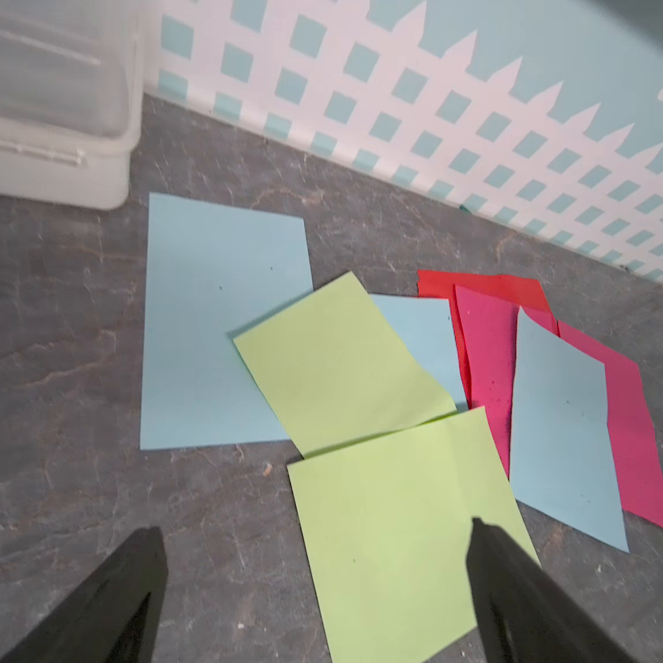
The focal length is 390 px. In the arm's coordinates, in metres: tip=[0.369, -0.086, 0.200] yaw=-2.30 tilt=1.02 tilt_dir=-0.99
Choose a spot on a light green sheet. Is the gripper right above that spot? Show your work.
Light green sheet: pixel (391, 495)
Where the gripper would land: (198, 559)
Error right in the picture ~ 0.147 m
Error up in the picture ~ 0.043 m
Picture right, in the arm's axes = (cos(yaw), sin(yaw)) = (cos(-2.30), sin(-2.30)) = (-0.666, -0.746)
Picture up, in the arm's axes = (-sin(yaw), cos(yaw)) = (0.746, -0.666)
Move = error right * picture right + error up * picture up = 0.147 * (-0.666, -0.746) + 0.043 * (0.746, -0.666) = (-0.066, -0.138) m
New position = tip + move = (0.369, -0.086) + (-0.066, -0.138) = (0.303, -0.224) m
Length of the move = sqrt((-0.066)**2 + (-0.138)**2) = 0.153 m
Lined up (within 0.02 m)? 0.153 >= 0.02, so no
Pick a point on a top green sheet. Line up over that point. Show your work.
Top green sheet: pixel (345, 385)
Where the gripper would land: (198, 559)
Error right in the picture ~ 0.109 m
Error up in the picture ~ 0.126 m
Picture right, in the arm's axes = (cos(yaw), sin(yaw)) = (cos(-2.30), sin(-2.30)) = (-0.666, -0.746)
Picture up, in the arm's axes = (-sin(yaw), cos(yaw)) = (0.746, -0.666)
Move = error right * picture right + error up * picture up = 0.109 * (-0.666, -0.746) + 0.126 * (0.746, -0.666) = (0.021, -0.165) m
New position = tip + move = (0.369, -0.086) + (0.021, -0.165) = (0.390, -0.251) m
Length of the move = sqrt(0.021**2 + (-0.165)**2) = 0.166 m
Lined up before the move (within 0.02 m)? 0.166 >= 0.02, so no
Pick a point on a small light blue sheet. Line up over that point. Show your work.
Small light blue sheet: pixel (417, 318)
Where the gripper would land: (198, 559)
Error right in the picture ~ 0.193 m
Error up in the picture ~ 0.204 m
Picture right, in the arm's axes = (cos(yaw), sin(yaw)) = (cos(-2.30), sin(-2.30)) = (-0.666, -0.746)
Picture up, in the arm's axes = (-sin(yaw), cos(yaw)) = (0.746, -0.666)
Move = error right * picture right + error up * picture up = 0.193 * (-0.666, -0.746) + 0.204 * (0.746, -0.666) = (0.024, -0.280) m
New position = tip + move = (0.369, -0.086) + (0.024, -0.280) = (0.393, -0.366) m
Length of the move = sqrt(0.024**2 + (-0.280)**2) = 0.281 m
Lined up before the move (within 0.02 m)? 0.281 >= 0.02, so no
